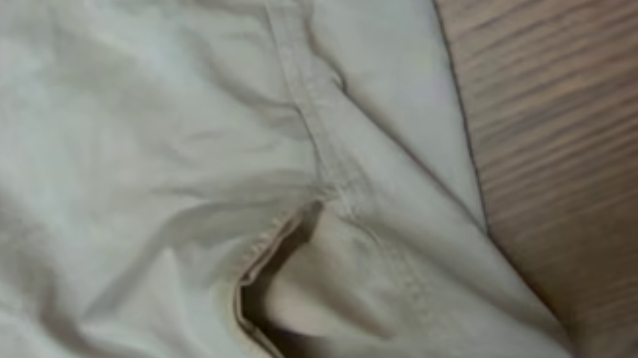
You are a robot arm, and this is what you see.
how far is the surface at (167, 20) from the surface at (137, 63) in real life
Just about 2.7 cm.
Give me the range from the camera to the surface at (137, 63).
It's roughly 31.6 cm from the lens.
What's the depth of the surface at (376, 137) in this frame?
I'd estimate 28.8 cm.
How far away does the surface at (92, 71) sit from the point where this was shot?
About 32.3 cm from the camera.
Looking at this photo, what's the depth of the surface at (57, 159)?
About 33.3 cm from the camera.
Report the point-to-point distance between the surface at (325, 194) and the surface at (57, 159).
Roughly 15.2 cm.
